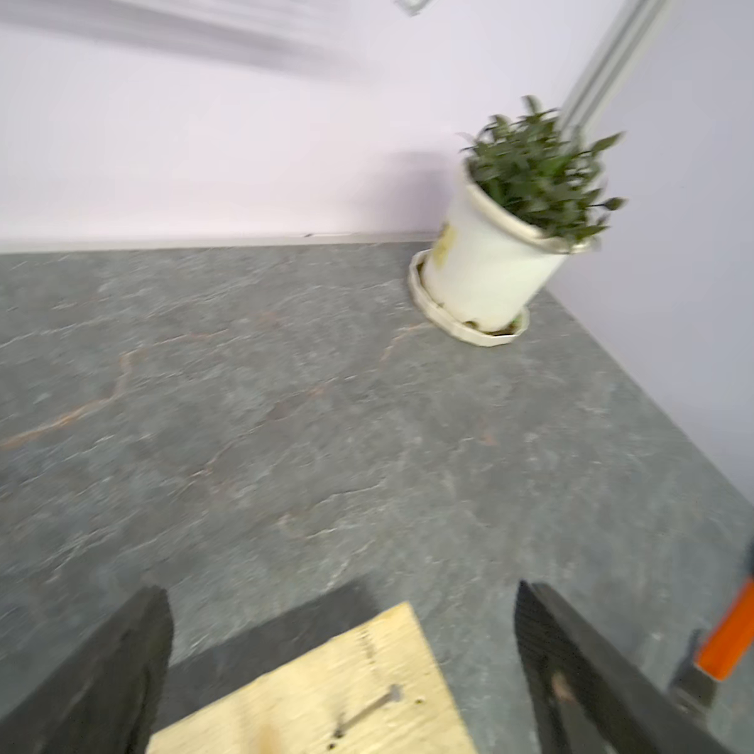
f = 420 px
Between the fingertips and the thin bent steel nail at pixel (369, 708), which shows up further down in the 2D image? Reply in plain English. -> In the 2D image, the thin bent steel nail at pixel (369, 708) appears further down.
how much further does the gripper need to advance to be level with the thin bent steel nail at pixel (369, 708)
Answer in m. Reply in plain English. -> The fingertips would come level with the thin bent steel nail at pixel (369, 708) after a forward move of 0.062 m.
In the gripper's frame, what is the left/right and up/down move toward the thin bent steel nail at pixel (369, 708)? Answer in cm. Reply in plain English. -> The sideways and vertical offset from the gripper's axis to the thin bent steel nail at pixel (369, 708) is 1.8 cm right and 16.0 cm down.
